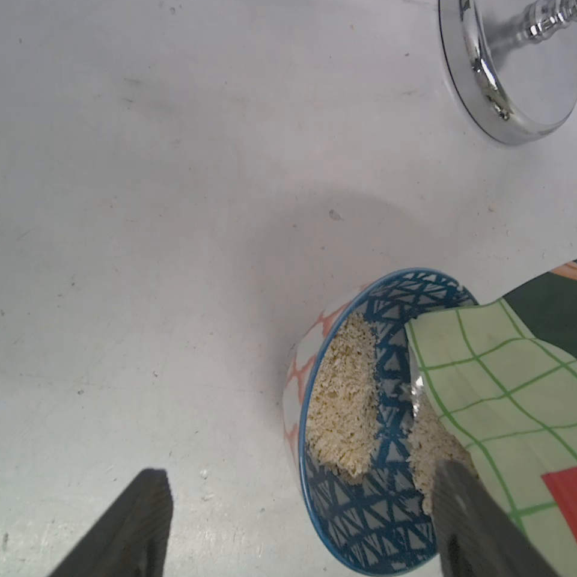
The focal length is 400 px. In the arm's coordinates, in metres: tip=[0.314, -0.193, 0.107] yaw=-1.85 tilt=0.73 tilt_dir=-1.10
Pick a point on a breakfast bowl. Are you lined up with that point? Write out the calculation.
Breakfast bowl: at (371, 523)
Going straight down, the gripper lands at: (162, 380)
Gap right in the picture ≈ 0.078 m
Gap up in the picture ≈ -0.060 m
Picture right, in the arm's axes = (cos(yaw), sin(yaw)) = (cos(-1.85), sin(-1.85)) = (-0.276, -0.961)
Picture up, in the arm's axes = (-sin(yaw), cos(yaw)) = (0.961, -0.276)
Move = gap right × picture right + gap up × picture up = 0.078 × (-0.276, -0.961) + (-0.060) × (0.961, -0.276) = (-0.079, -0.058) m
Target = tip + move = (0.314, -0.193) + (-0.079, -0.058) = (0.235, -0.251) m
Length of the move = √((-0.079)² + (-0.058)²) = 0.098 m
Lined up (within 0.02 m)? 0.098 ≥ 0.02, so no
